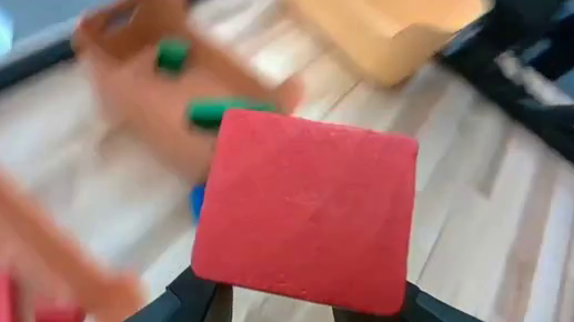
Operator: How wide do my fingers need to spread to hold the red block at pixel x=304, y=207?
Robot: 4.0 cm, roughly.
